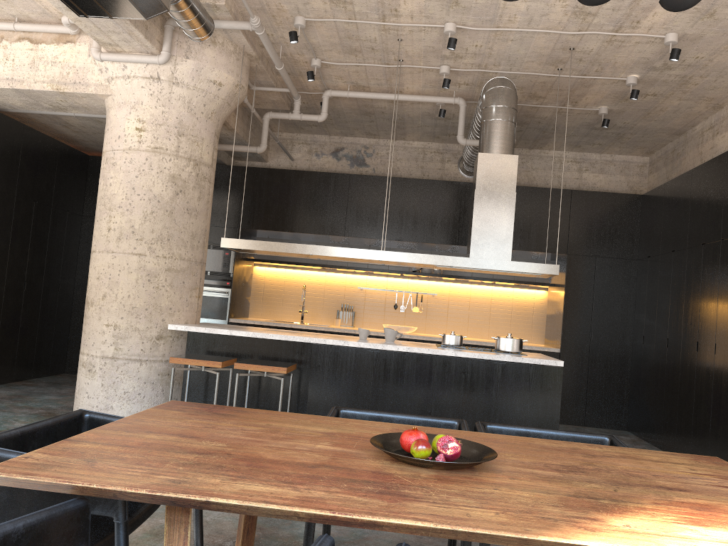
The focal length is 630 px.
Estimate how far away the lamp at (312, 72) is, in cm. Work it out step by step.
Endpoints: (317, 58), (310, 81)
Real size ~ 25.5 cm
Size in pixels = sqrt((317 - 310)**2 + (81 - 58)**2) = 24 px
Distance from the camera = focal length * real size / size in pixels = 630 * 25.5 / 24 = 669.4 cm
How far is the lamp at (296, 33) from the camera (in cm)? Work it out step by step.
Endpoints: (302, 16), (291, 44)
Real size ~ 26.5 cm
Size in pixels = sqrt((302 - 291)**2 + (44 - 16)**2) = 30 px
Distance from the camera = focal length * real size / size in pixels = 630 * 26.5 / 30 = 556.5 cm
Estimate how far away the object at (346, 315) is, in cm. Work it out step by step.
Endpoints: (345, 303), (345, 326)
Real size ~ 33.8 cm
Size in pixels = 326 - 303 = 23 px
Distance from the camera = focal length * real size / size in pixels = 630 * 33.8 / 23 = 925.8 cm
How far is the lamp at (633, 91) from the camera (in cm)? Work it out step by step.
Endpoints: (632, 74), (634, 100)
Real size ~ 25.8 cm
Size in pixels = sqrt((634 - 632)**2 + (100 - 74)**2) = 26 px
Distance from the camera = focal length * real size / size in pixels = 630 * 25.8 / 26 = 625.2 cm
